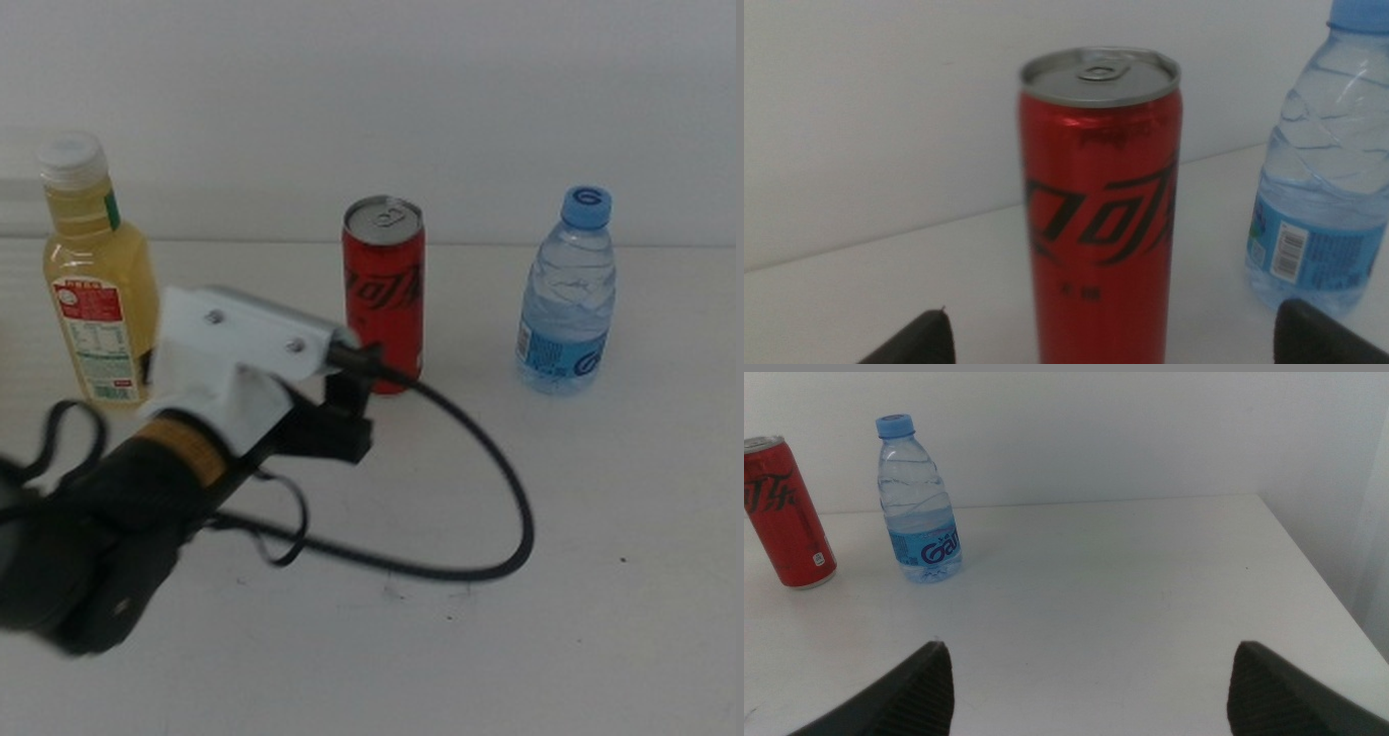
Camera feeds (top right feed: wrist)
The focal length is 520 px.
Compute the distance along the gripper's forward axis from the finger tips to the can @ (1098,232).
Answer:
about 2.0 inches
